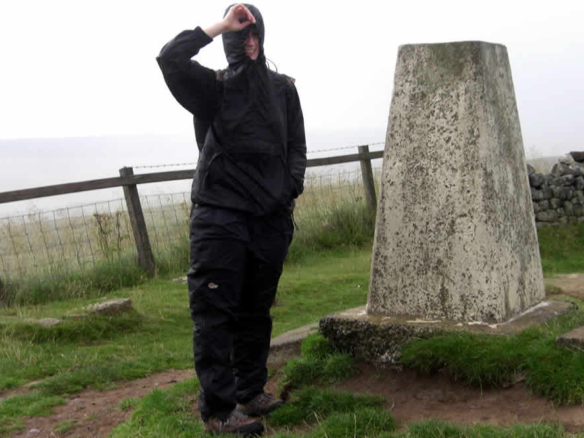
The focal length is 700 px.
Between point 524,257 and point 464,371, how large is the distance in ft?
3.11

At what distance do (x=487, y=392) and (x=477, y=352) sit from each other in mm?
214

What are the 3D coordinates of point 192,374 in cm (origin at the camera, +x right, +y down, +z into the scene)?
(-81, 127, 573)

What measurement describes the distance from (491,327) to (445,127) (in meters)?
1.20

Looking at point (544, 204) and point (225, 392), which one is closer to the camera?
point (225, 392)

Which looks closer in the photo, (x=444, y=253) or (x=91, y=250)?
(x=444, y=253)

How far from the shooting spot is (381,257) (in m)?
4.40

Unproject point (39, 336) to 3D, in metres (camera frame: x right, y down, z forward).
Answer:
(-2.52, 1.17, 7.03)

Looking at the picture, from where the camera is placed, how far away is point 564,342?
3.53m

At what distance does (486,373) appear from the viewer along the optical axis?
3659 millimetres

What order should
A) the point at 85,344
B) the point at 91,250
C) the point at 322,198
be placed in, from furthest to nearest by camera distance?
the point at 322,198 > the point at 91,250 > the point at 85,344

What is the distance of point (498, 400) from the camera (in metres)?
3.54

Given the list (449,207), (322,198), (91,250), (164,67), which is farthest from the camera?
(322,198)

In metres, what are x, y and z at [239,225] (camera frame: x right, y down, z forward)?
(-0.27, 0.03, 3.68)

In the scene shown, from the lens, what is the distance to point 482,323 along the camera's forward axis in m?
4.02

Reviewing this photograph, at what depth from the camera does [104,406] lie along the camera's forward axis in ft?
16.9

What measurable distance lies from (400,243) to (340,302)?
13.1 ft

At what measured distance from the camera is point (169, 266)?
10078 millimetres

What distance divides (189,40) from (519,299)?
243 cm

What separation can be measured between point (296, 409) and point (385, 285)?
3.22ft

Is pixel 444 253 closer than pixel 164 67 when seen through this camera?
No

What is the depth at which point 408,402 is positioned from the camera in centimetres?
378

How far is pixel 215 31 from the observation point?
3568 millimetres
